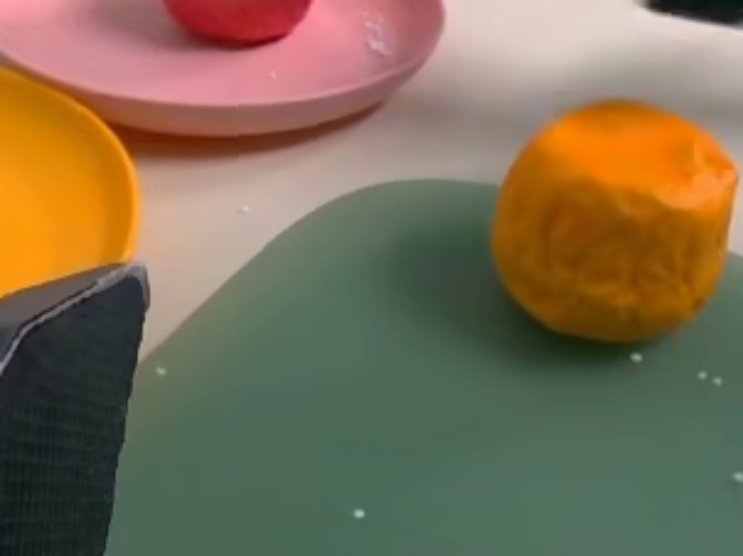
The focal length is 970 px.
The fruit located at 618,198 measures 6.1 centimetres across.
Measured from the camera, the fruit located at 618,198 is 24.4 centimetres away.
